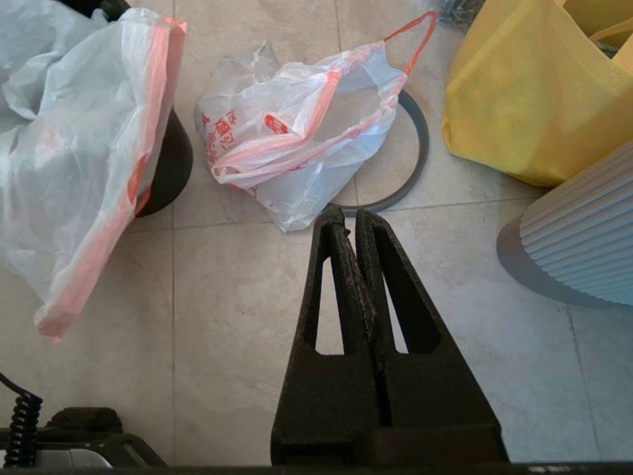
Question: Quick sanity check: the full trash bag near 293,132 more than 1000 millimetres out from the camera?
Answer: nope

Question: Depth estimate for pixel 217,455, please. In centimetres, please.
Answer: 60.2 centimetres

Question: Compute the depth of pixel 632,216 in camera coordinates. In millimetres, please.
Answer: 394 millimetres

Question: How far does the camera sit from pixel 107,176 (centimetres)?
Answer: 43.7 centimetres

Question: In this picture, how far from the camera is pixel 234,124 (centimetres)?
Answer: 57.5 centimetres

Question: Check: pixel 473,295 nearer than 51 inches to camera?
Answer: yep

